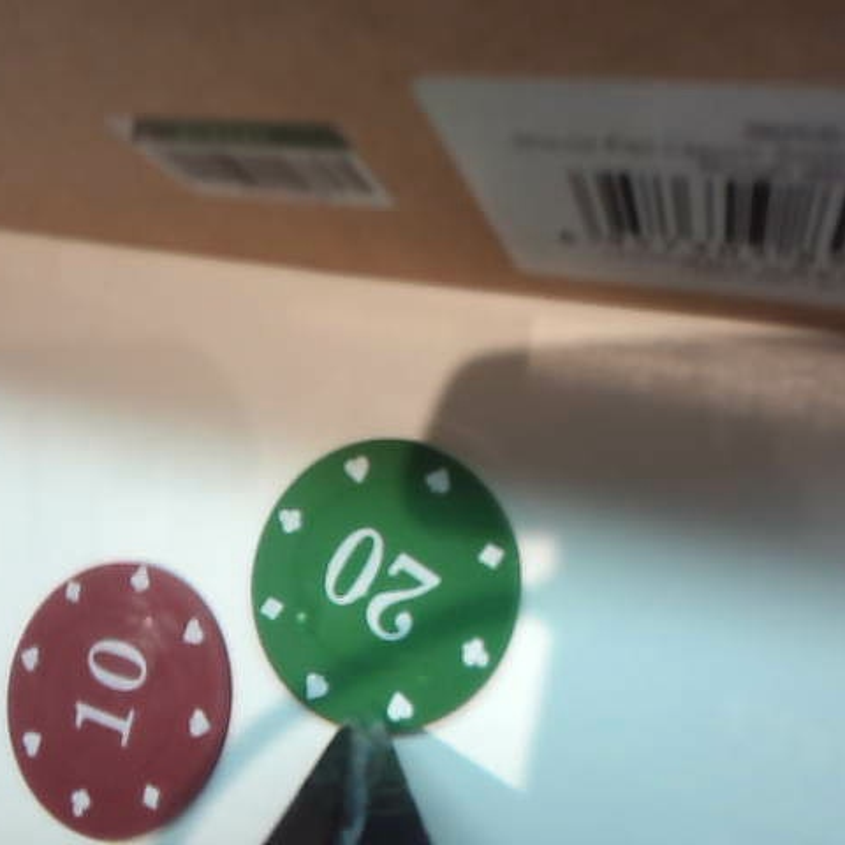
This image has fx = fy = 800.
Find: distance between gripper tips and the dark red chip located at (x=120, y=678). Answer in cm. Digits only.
4.4
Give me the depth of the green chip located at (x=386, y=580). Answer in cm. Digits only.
10.9
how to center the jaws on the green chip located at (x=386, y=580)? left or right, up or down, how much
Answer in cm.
right by 0.1, up by 0.6
